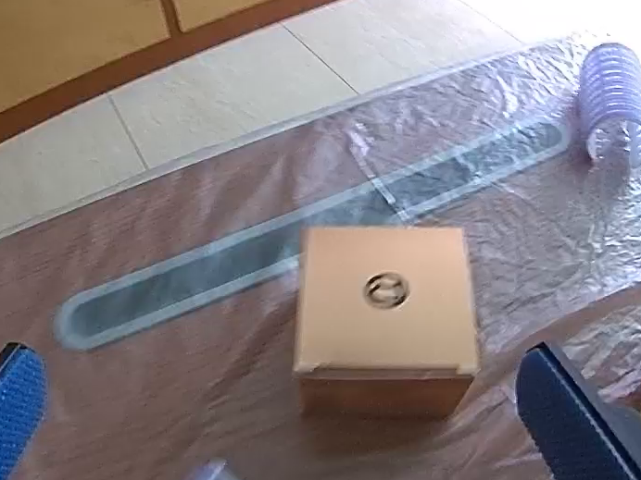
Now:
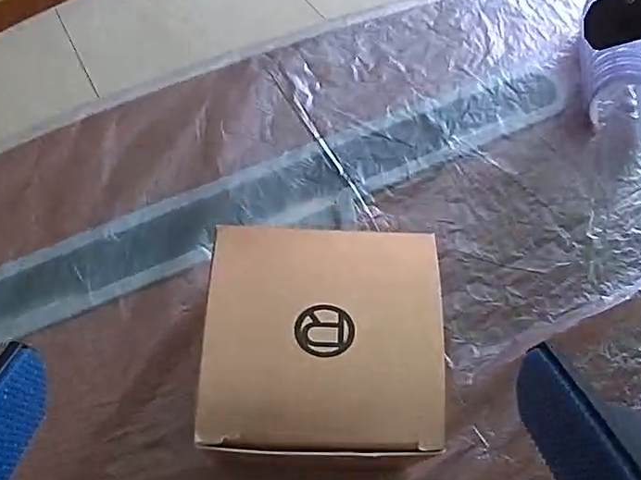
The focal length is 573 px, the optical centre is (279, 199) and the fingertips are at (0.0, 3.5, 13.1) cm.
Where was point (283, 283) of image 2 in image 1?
[355, 263]
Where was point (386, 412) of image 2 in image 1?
[433, 344]
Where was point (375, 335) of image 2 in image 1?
[424, 293]
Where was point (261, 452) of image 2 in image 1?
[342, 378]
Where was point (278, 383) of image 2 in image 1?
[353, 328]
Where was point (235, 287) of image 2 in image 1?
[320, 268]
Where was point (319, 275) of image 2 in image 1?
[381, 258]
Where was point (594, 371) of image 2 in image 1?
[599, 344]
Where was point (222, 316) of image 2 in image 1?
[315, 286]
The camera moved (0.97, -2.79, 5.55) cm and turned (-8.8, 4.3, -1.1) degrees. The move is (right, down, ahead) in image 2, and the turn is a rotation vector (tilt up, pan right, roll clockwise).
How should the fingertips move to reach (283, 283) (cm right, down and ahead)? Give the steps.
Match in image 1: (355, 263)
Lens distortion: small
With the camera's turn undone = (355, 263) rotated by (8.8, -4.3, 1.1) degrees = (311, 176)
Shift in y = 176 - 283 = -107 px
Pixels from centre = 176 - 199 = -23 px
Depth = (focal length * move down - pixels from centre * move ahead) / shift = (573 * (-2.79) - (-23) * 5.55) / (-107) = (-1598.67 - (-127.65)) / (-107) = -1471.02 / (-107) = 13.7 cm
Right of the camera = (x - centre x) * depth / focal length = (283 - 279) * 13.7 / 573 = 0.1 cm
Down from the camera = (y - centre y) * depth / focal length = (283 - 199) * 13.7 / 573 = 2.0 cm
From the fingertips = (right, down, depth) - fingertips = (0.1, 2.0, 13.7) - (0.0, 3.5, 13.1) = (0.1, -1.5, 0.6) cm
Between the fingers? maybe
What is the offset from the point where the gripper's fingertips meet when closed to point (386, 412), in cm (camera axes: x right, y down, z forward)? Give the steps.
Match in image 1: (433, 344)
Lens distortion: noticeable, but triangulation still works here
With the camera's turn undone = (433, 344) rotated by (8.8, -4.3, 1.1) degrees = (382, 254)
Shift in y = 254 - 412 = -158 px
Pixels from centre = 254 - 199 = 55 px
Depth = (focal length * move down - pixels from centre * move ahead) / shift = (573 * (-2.79) - 55 * 5.55) / (-158) = (-1598.67 - 305.25) / (-158) = -1903.92 / (-158) = 12.1 cm
Right of the camera: about 2.4 cm
Down from the camera: about 4.8 cm
From the fingertips = (right, down, depth) - fingertips = (2.4, 4.8, 12.1) - (0.0, 3.5, 13.1) = (2.4, 1.3, -1.0) cm
Between the fingers? maybe
